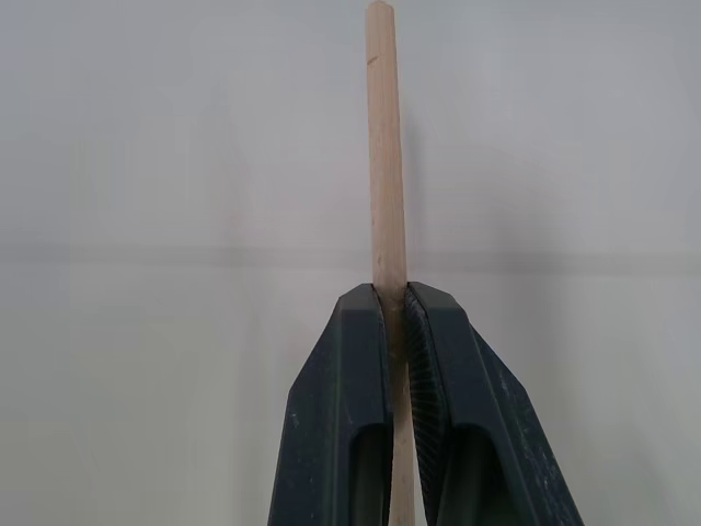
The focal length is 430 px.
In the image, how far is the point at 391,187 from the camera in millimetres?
98

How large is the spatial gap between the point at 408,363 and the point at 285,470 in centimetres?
3.5

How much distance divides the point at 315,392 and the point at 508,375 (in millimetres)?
30

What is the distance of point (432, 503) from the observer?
0.068 meters

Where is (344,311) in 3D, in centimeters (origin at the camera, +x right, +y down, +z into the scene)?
(-0.1, 0.8, 7.7)

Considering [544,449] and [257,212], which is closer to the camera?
[544,449]

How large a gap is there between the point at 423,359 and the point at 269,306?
10.2 centimetres

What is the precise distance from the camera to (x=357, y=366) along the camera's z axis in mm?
66

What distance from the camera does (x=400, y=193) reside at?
3.90 inches

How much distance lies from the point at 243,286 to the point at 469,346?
0.118 m

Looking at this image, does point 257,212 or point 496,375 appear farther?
point 257,212

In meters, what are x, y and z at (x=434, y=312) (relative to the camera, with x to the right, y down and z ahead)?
(0.015, 0.008, 0.075)

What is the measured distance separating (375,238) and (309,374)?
0.129ft

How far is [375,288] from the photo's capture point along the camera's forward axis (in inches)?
3.73

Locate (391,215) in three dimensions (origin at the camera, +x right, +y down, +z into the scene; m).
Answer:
(0.009, -0.011, 0.097)

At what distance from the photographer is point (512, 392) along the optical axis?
0.065m

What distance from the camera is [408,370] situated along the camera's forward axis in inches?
3.55

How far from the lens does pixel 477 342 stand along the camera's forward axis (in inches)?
2.78

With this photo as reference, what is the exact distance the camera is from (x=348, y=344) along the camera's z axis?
70 millimetres

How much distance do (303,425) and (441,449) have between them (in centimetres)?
2.0
